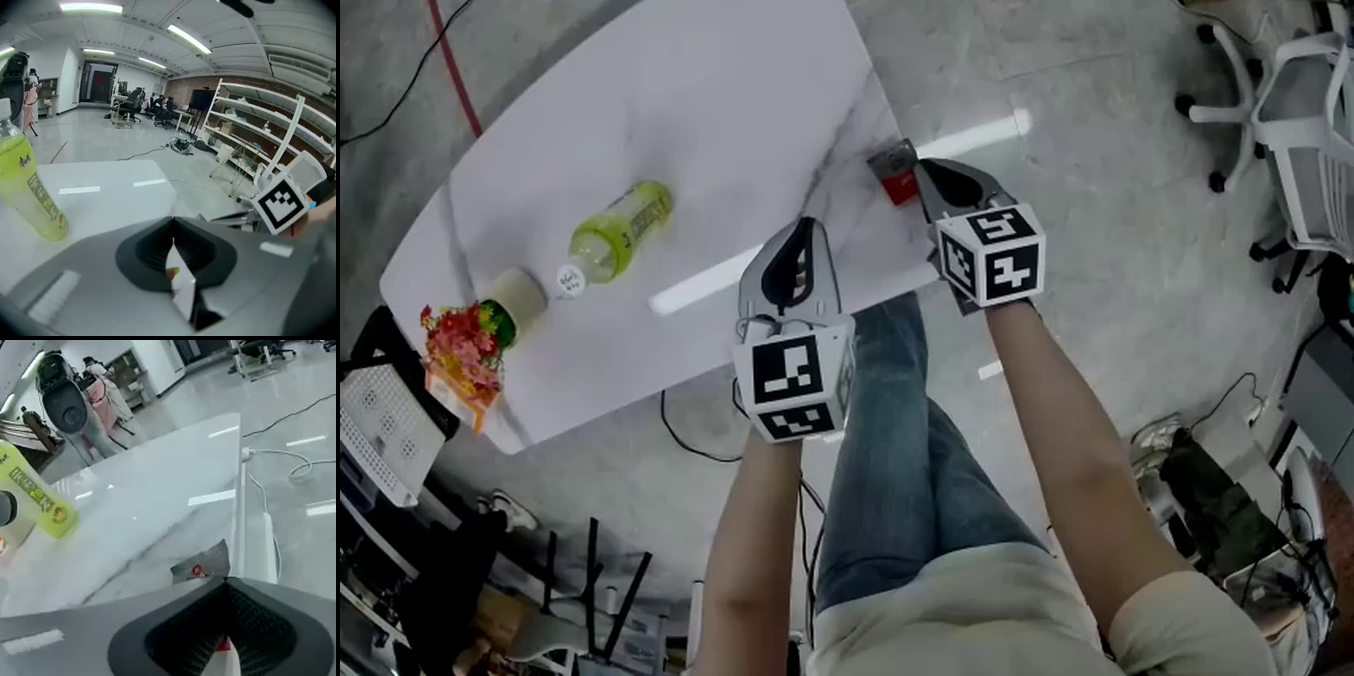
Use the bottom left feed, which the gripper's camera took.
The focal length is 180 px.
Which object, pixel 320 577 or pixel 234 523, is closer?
pixel 234 523

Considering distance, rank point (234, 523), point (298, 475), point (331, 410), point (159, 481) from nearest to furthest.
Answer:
point (234, 523), point (159, 481), point (298, 475), point (331, 410)

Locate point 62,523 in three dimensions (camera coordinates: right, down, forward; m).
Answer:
(-0.177, 0.028, 0.315)

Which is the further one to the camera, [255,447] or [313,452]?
[255,447]

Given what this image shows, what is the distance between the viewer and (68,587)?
24.1cm

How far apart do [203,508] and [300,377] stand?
210.3cm

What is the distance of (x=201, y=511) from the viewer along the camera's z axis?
188mm

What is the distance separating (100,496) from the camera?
364 mm

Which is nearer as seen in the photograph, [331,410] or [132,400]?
[331,410]

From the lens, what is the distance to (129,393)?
3761 mm

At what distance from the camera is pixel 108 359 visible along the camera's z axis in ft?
11.63

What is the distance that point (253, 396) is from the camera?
56.06 inches

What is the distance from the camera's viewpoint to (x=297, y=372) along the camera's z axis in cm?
138.8

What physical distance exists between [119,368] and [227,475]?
4.74 meters

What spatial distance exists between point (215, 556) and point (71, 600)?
0.19m

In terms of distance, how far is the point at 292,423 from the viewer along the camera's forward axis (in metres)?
0.86

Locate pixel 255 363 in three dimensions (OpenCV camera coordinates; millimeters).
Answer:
(1359, -2504, 2381)

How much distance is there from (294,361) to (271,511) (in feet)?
8.88

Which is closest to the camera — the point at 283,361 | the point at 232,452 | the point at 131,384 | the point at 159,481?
the point at 232,452

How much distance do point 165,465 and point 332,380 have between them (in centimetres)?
182.8

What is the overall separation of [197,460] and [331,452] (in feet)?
2.50

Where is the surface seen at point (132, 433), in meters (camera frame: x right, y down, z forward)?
(-0.508, -0.985, 2.478)

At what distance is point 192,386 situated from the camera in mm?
3145
